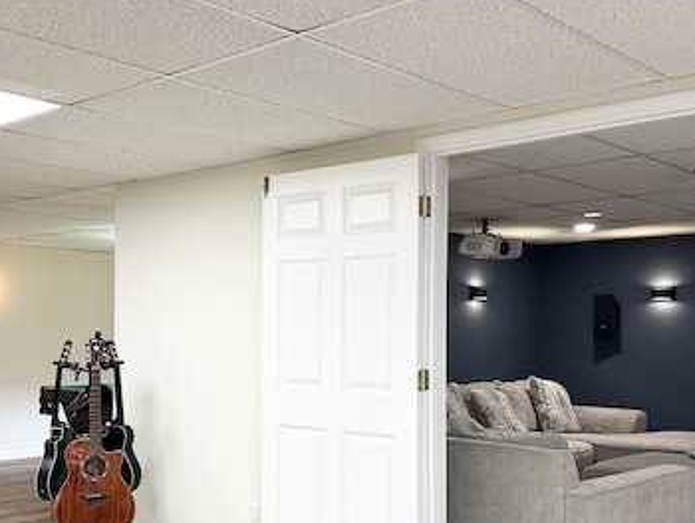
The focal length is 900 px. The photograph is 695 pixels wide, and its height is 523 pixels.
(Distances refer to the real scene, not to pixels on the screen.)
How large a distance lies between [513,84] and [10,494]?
18.4 ft

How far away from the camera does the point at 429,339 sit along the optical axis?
12.9ft

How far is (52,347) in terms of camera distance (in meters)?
9.47

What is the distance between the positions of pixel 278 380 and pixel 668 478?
78.6 inches

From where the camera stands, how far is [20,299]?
9.24 meters

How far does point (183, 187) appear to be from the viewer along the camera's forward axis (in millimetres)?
5023

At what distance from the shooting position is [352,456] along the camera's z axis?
4047 millimetres

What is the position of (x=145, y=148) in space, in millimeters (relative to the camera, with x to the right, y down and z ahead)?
(-964, -537, 4325)

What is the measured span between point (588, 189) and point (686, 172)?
71 centimetres

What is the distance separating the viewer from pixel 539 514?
4027mm

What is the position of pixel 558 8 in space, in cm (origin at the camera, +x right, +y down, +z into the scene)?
(58, -68, 255)

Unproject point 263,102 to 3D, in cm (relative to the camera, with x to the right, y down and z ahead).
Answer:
(-33, -61, 352)

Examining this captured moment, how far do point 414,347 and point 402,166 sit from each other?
2.58 feet

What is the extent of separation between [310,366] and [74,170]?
1.77 meters

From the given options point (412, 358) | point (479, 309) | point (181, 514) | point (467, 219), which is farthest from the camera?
point (479, 309)

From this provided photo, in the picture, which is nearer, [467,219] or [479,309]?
[467,219]

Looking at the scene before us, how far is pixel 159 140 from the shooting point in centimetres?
416

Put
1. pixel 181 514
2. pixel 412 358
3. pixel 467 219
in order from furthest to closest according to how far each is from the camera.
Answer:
pixel 467 219 > pixel 181 514 > pixel 412 358

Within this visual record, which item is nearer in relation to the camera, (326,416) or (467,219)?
(326,416)

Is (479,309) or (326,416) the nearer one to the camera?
(326,416)

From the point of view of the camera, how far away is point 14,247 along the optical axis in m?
9.18

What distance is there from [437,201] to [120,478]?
2.18 m

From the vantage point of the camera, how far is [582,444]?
716 cm
